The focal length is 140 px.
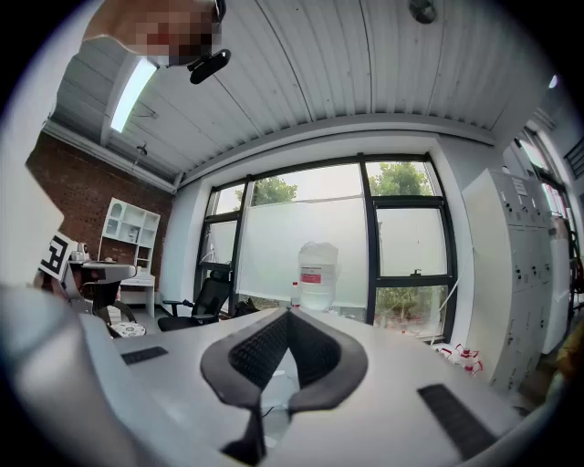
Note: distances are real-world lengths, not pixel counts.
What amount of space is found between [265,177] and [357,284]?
6.307ft

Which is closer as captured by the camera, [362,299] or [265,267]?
[362,299]

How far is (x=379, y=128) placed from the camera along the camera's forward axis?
1.17 meters

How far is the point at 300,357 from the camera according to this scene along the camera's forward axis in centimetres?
8.6

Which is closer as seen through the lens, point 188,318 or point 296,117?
point 188,318

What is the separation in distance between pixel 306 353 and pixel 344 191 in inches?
68.15

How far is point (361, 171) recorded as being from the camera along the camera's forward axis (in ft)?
4.73

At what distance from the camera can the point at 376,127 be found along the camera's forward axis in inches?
46.15

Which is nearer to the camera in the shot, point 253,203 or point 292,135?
point 292,135

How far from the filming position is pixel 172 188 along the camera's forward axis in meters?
2.19

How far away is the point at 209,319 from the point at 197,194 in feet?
6.87

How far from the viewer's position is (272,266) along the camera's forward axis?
1.68 m

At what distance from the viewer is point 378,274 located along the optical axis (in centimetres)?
117.8

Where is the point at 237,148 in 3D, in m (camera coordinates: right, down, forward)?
(-0.821, -1.367, 1.803)

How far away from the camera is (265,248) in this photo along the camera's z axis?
1.76 metres

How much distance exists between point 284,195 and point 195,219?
1612mm

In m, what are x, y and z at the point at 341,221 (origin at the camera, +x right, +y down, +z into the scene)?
(0.560, -0.190, 1.490)

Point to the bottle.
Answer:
[316,271]
